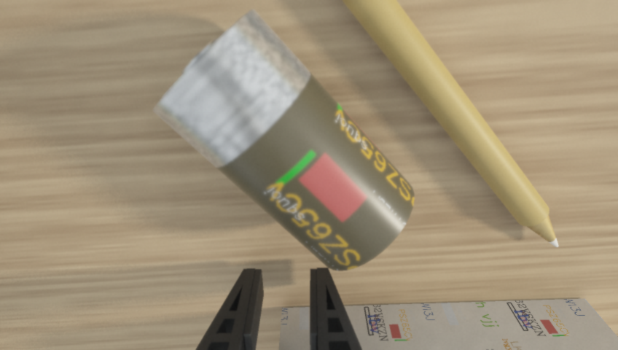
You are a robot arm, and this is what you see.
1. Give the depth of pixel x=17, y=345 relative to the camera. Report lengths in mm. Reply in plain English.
I'd estimate 158 millimeters.
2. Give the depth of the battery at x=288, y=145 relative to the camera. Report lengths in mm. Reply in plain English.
I'd estimate 85 millimeters.
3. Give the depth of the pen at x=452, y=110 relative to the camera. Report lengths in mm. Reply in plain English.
I'd estimate 104 millimeters.
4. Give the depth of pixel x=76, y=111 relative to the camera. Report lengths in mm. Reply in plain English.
I'd estimate 115 millimeters.
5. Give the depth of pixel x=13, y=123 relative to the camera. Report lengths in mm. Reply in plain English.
I'd estimate 116 millimeters.
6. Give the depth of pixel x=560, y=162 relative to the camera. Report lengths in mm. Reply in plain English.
I'd estimate 122 millimeters.
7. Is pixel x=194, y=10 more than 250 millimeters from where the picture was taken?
no
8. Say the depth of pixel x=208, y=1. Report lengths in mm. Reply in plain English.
I'd estimate 102 millimeters.
